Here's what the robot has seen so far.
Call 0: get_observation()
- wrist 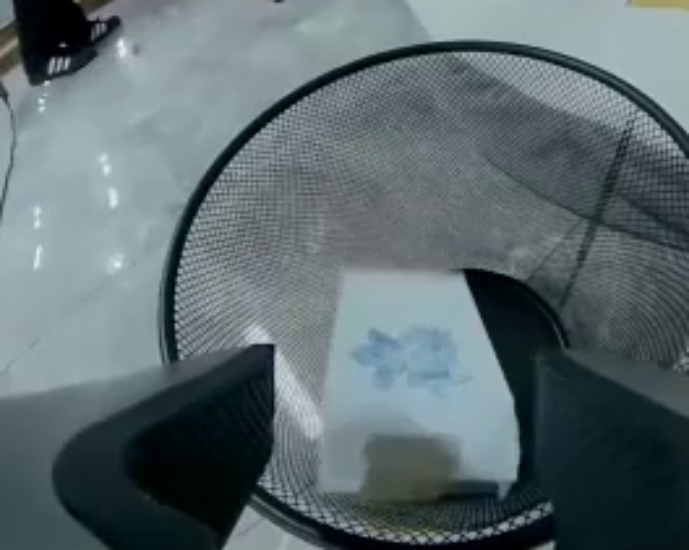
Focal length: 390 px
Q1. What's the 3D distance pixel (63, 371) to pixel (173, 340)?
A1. It's about 19.4 inches.

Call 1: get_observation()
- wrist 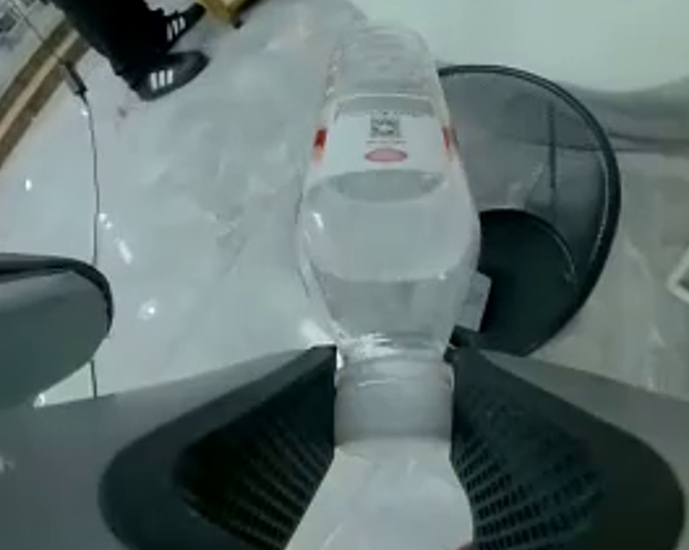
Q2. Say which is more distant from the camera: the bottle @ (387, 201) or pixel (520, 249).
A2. Pixel (520, 249) lies farther out.

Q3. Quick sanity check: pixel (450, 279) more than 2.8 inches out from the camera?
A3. yes

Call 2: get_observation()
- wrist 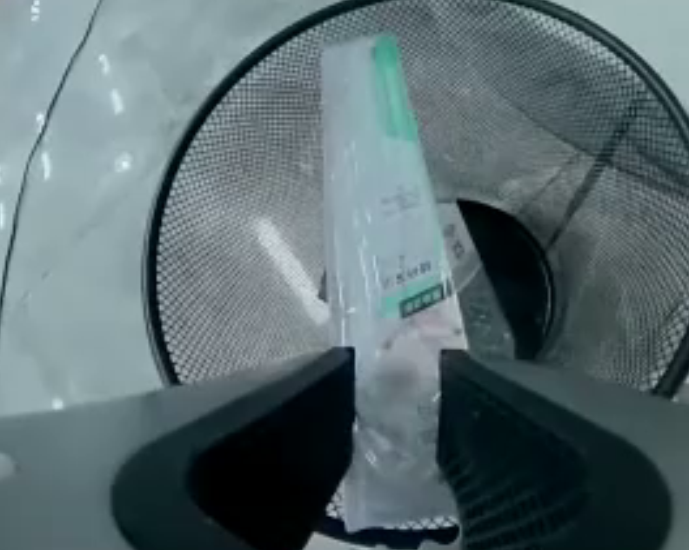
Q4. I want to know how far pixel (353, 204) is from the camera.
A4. Estimated at 5.5 inches.

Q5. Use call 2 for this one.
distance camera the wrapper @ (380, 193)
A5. Close to 5.4 inches.

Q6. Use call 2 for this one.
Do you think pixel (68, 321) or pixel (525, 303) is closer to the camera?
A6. Pixel (525, 303), I think.

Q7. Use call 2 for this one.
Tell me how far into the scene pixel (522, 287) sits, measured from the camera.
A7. It's 13.8 inches away.

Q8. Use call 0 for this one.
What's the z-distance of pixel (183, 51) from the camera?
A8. About 37.4 inches.

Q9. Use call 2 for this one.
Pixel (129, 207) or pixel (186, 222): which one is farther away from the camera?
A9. Pixel (129, 207) is the farther one.

